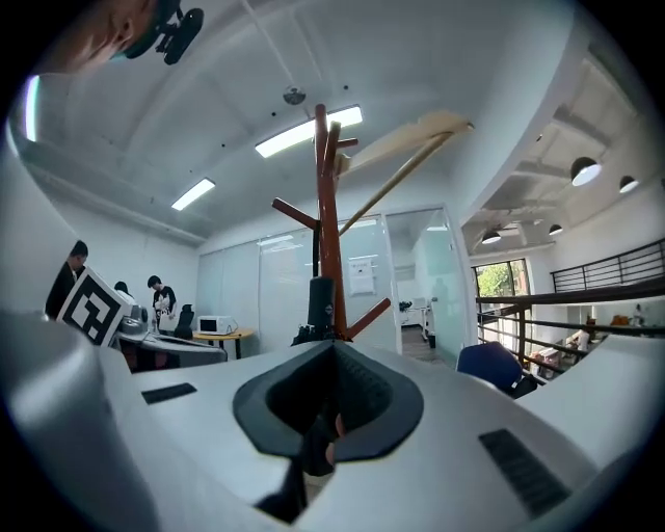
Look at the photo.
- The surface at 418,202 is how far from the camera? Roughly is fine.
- 2.1 m
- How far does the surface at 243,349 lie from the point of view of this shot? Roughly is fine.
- 2.4 m
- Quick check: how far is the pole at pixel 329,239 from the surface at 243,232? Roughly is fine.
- 3.3 m
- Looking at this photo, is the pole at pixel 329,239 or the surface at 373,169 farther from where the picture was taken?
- the surface at 373,169
